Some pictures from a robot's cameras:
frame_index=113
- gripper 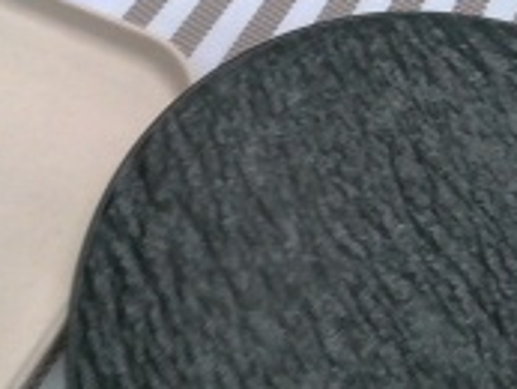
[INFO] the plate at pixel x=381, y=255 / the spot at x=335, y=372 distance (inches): 1.5
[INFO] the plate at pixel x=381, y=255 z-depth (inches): 7.7
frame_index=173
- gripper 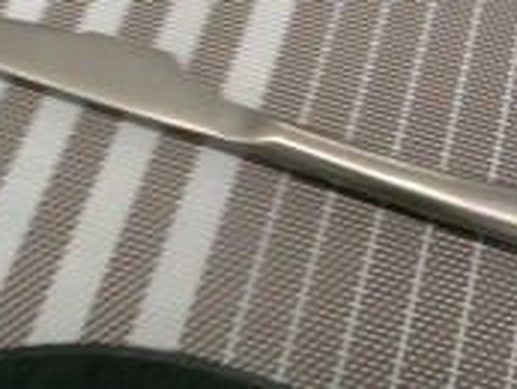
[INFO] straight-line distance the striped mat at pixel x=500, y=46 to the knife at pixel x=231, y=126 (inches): 3.1
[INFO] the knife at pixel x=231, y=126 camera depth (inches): 6.7
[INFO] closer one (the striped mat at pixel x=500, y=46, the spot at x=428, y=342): spot at x=428, y=342
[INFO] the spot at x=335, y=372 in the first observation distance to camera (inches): 7.0
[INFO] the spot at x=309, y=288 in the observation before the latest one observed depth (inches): 7.5
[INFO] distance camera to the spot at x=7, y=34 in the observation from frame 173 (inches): 7.0
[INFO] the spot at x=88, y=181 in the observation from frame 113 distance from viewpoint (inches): 8.6
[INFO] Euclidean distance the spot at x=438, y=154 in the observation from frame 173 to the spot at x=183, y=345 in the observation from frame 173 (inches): 3.2
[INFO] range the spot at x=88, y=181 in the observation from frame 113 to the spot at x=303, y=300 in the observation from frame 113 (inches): 3.3
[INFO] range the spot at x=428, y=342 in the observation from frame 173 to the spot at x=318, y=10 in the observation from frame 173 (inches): 3.7
